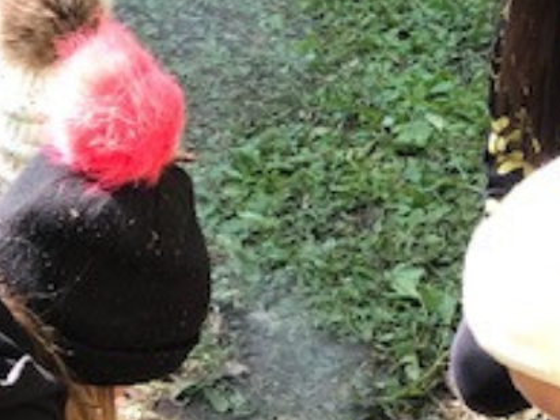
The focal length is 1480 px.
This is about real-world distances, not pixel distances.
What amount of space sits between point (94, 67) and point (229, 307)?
6.35 feet

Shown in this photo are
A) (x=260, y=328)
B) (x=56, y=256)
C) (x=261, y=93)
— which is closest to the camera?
(x=56, y=256)

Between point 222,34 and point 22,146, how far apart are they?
127 inches

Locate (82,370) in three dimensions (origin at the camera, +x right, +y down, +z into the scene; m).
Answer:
(-0.25, 0.20, 1.88)

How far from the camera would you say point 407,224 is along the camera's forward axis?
4148mm

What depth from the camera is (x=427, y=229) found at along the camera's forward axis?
4128 mm

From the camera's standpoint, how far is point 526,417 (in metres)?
3.34

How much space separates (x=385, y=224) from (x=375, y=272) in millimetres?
256

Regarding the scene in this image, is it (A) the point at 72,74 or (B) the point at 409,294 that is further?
(B) the point at 409,294

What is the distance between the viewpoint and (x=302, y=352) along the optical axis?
363 centimetres

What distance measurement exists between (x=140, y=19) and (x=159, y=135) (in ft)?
12.6

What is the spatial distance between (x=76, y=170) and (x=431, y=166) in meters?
2.70

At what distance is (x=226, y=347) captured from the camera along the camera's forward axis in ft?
12.0

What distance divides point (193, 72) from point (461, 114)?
998mm

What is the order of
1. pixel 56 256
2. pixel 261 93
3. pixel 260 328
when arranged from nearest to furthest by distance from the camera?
pixel 56 256 < pixel 260 328 < pixel 261 93

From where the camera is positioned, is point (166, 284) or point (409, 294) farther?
point (409, 294)

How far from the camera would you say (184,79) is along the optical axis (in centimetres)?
512

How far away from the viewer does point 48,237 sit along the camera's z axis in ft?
5.91

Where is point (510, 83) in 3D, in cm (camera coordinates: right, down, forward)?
(49, -27, 316)

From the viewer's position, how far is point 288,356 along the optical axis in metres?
3.62

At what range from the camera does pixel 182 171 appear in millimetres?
1933

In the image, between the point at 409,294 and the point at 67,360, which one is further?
the point at 409,294

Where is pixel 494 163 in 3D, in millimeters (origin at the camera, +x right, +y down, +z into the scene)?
(475, -102, 3294)
